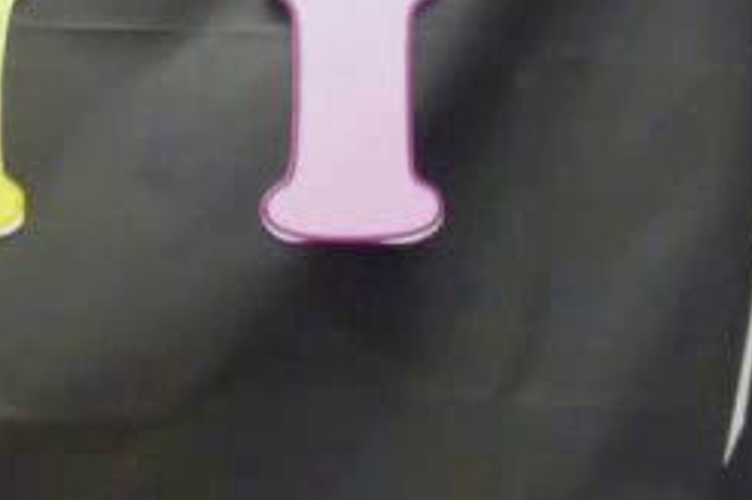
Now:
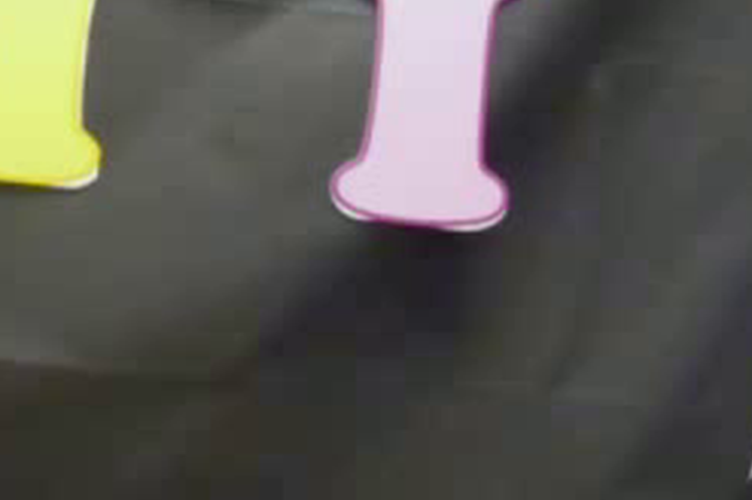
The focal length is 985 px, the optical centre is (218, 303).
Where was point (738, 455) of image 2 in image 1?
[709, 443]
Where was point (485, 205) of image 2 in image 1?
[420, 216]
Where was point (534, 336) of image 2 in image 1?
[483, 344]
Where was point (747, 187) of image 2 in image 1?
[686, 172]
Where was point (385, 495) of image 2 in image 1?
out of view
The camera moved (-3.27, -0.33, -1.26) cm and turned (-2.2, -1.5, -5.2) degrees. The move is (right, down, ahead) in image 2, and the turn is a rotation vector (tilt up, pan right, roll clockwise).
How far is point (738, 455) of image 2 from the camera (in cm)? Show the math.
Match in image 1: (709, 443)
Lens distortion: too large to triangulate
Depth by eye ≈ 90.2 cm
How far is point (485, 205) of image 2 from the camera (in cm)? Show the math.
Match in image 1: (420, 216)
Lens distortion: too large to triangulate
Depth by eye ≈ 86.6 cm
